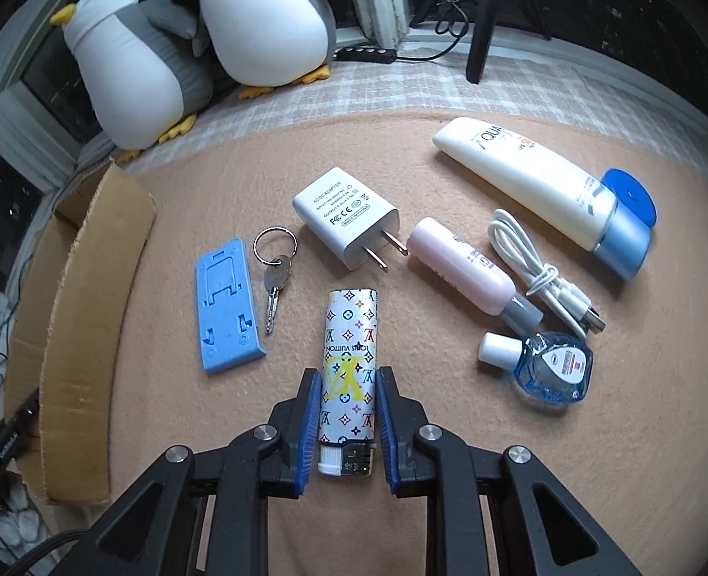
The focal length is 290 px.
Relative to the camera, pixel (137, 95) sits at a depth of 0.207 metres.
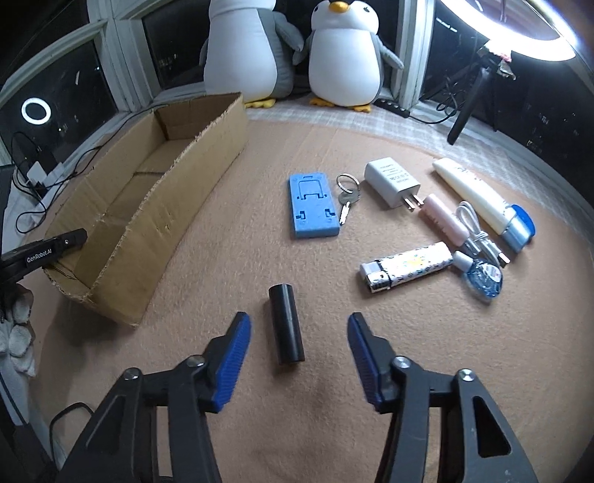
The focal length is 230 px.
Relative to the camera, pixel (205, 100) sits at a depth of 0.227 metres.
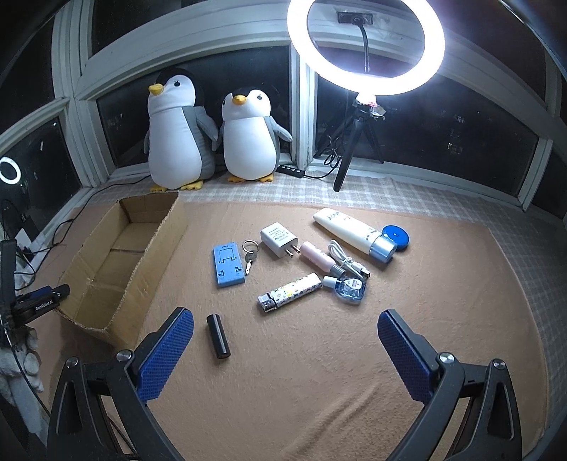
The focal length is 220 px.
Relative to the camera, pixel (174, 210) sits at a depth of 0.315 metres.
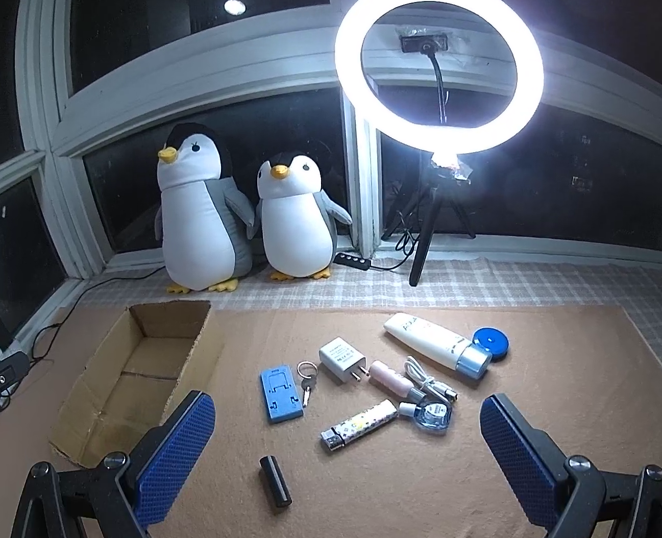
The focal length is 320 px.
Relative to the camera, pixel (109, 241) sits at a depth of 0.706 metres.
